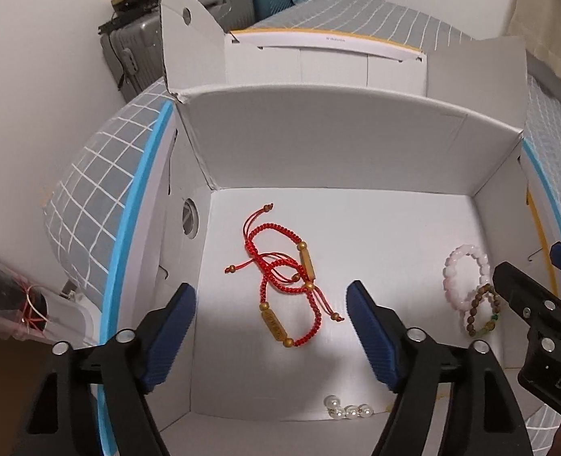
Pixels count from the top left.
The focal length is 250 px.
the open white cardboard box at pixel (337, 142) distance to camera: 20 centimeters
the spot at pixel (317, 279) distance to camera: 21 centimeters
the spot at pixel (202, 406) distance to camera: 16 centimeters
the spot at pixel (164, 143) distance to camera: 14 centimeters
